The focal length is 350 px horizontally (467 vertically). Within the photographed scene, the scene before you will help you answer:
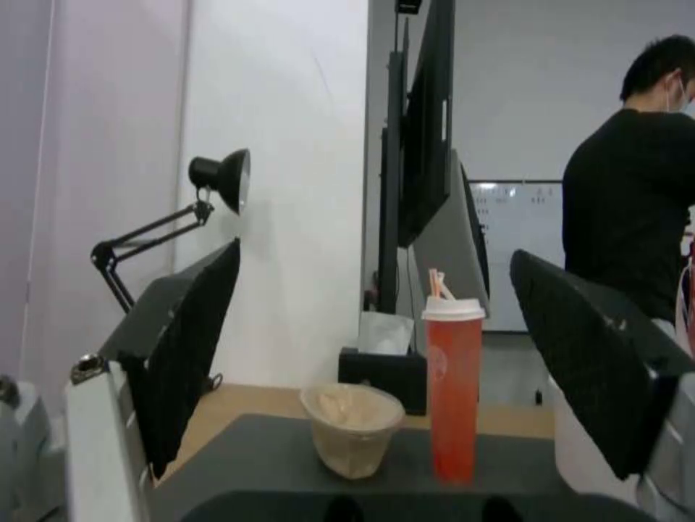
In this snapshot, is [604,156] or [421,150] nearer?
[421,150]

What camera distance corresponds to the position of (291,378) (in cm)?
95.4

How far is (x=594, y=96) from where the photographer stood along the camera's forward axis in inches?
119.40

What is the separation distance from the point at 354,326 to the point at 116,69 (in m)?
0.887

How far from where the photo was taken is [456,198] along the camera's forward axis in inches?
72.41

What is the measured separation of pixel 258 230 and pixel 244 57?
38.2 centimetres

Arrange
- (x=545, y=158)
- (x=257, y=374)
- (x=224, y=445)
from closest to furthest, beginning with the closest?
(x=224, y=445)
(x=257, y=374)
(x=545, y=158)

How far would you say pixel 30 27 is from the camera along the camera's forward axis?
0.969 meters

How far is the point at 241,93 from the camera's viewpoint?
1011 mm

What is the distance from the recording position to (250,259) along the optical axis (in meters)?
0.988

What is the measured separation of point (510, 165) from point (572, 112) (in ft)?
2.114

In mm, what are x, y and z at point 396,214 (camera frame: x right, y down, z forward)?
(150, -113, 1094)

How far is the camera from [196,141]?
1013mm

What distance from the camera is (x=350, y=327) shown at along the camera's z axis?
0.955 meters

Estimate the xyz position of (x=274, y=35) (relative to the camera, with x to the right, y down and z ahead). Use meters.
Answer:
(-0.215, -0.495, 1.013)

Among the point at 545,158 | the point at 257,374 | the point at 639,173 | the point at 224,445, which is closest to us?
the point at 224,445

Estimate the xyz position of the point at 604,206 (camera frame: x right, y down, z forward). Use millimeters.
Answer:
(925, -152, 1254)

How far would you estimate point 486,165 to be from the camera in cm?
306.5

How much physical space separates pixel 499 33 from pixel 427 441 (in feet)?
10.908

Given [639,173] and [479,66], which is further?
[479,66]

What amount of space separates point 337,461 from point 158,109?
912 mm

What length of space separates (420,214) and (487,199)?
210.8 cm

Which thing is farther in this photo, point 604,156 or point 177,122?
point 604,156
